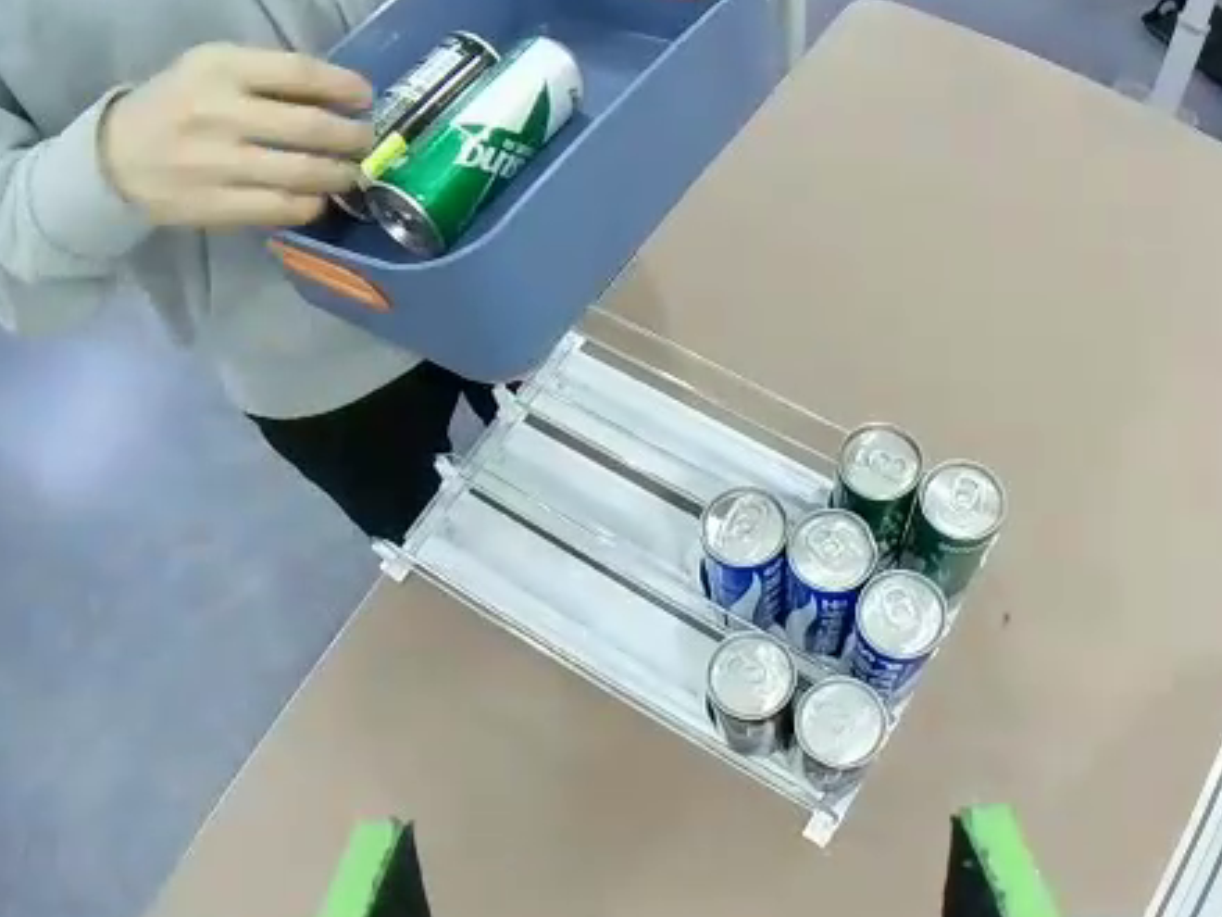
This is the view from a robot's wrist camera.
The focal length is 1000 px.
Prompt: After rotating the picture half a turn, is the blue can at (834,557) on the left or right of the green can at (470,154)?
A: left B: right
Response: A

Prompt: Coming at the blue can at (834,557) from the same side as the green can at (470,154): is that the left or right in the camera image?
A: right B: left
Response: B

